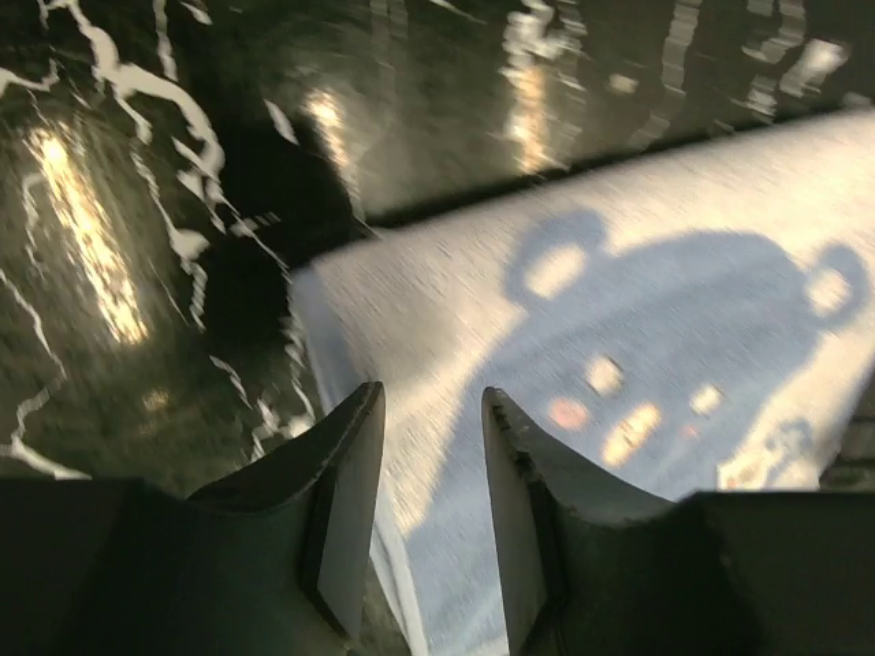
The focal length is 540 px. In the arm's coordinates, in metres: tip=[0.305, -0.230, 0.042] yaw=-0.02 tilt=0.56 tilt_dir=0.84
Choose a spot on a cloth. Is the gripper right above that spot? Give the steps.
Cloth: pixel (670, 306)
Where the gripper would land: (407, 366)
Gap right in the picture ≈ 0.105 m
Gap up in the picture ≈ 0.005 m
Picture right, in the arm's axes = (cos(yaw), sin(yaw)) = (cos(-0.02), sin(-0.02)) = (1.000, -0.020)
Picture up, in the arm's axes = (-sin(yaw), cos(yaw)) = (0.020, 1.000)
Move = gap right × picture right + gap up × picture up = 0.105 × (1.000, -0.020) + 0.005 × (0.020, 1.000) = (0.105, 0.003) m
Goal = tip + move = (0.305, -0.230) + (0.105, 0.003) = (0.410, -0.227) m
Length of the move = √(0.105² + 0.003²) = 0.105 m
Lined up (within 0.02 m)? 0.105 ≥ 0.02, so no
